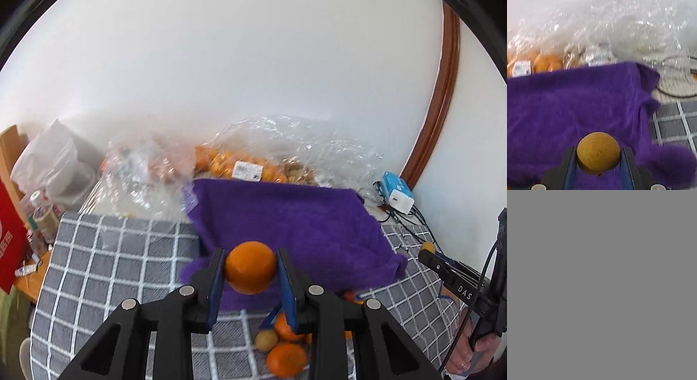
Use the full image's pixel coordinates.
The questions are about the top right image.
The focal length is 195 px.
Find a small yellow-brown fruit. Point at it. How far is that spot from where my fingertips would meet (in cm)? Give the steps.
Where the fingertips would meet: pixel (599, 157), depth ~ 12.9 cm
Small yellow-brown fruit: pixel (598, 152), depth ~ 10.9 cm
Ahead = object depth - fingertip depth = 10.9 - 12.9 = -2.0 cm
Right of the fingertips ~ -0.1 cm
Down from the fingertips ~ -0.9 cm
Total distance = sqrt(ahead**2 + right**2 + down**2) = sqrt((-2.0)**2 + (-0.1)**2 + (-0.9)**2) = 2.2 cm
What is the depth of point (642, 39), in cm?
38.0
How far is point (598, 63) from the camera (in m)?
0.36
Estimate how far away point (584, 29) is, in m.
0.40
